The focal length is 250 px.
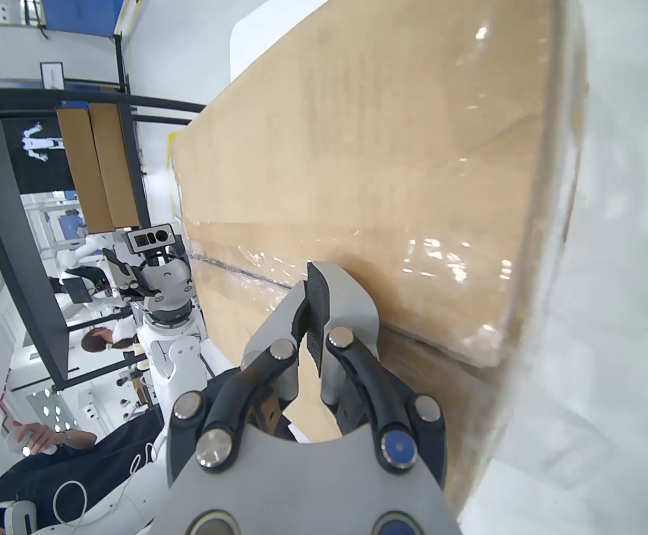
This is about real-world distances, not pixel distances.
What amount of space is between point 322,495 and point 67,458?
1.070 metres

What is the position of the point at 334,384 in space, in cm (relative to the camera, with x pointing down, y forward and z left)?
(4.0, 8.3, -0.3)

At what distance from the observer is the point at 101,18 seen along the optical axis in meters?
2.284

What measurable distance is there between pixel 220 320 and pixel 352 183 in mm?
244

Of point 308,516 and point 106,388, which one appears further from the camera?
point 106,388

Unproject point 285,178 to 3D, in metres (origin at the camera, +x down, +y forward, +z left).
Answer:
(-0.045, 0.131, 0.021)

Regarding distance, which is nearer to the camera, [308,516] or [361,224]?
[308,516]

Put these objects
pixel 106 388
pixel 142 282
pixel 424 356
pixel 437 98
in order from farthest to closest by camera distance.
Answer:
pixel 106 388, pixel 142 282, pixel 424 356, pixel 437 98

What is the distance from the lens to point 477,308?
0.082 m

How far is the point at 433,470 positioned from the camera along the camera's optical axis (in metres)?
0.056

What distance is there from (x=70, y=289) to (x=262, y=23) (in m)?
2.150

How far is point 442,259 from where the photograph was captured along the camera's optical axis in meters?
0.083

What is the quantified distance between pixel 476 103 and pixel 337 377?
0.299ft

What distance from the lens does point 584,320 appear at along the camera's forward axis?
0.175 meters

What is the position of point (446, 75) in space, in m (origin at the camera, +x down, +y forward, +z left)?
(-0.056, 0.070, -0.036)

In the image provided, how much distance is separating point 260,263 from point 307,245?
5.6 centimetres

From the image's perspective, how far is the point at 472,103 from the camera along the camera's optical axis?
6.7 centimetres

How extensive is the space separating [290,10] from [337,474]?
46.2 centimetres

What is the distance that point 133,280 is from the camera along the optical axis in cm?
28.7

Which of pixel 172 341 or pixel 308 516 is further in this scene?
pixel 172 341

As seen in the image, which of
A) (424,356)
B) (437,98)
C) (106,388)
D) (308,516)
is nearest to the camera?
(308,516)

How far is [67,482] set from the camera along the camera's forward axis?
0.554 m

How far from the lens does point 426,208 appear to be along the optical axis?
0.082m
